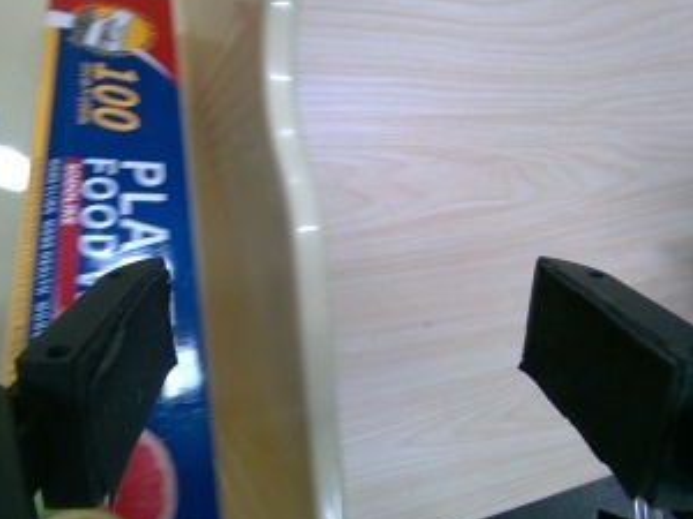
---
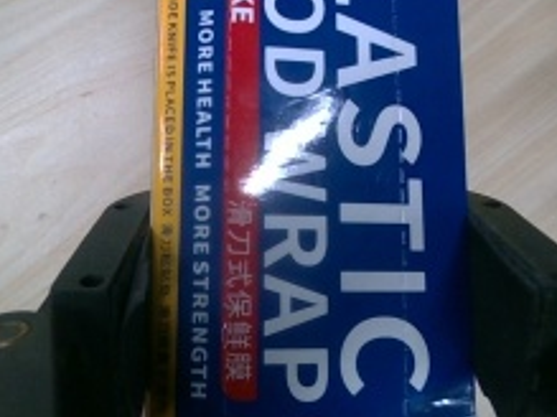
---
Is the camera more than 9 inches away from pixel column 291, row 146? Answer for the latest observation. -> No.
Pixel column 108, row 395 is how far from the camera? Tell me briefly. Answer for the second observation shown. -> 2.9 inches, roughly.
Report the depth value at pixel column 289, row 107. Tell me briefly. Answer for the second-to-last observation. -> Roughly 6.1 inches from the viewpoint.
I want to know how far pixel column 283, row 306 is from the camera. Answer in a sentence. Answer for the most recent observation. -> I'd say 3.4 inches.
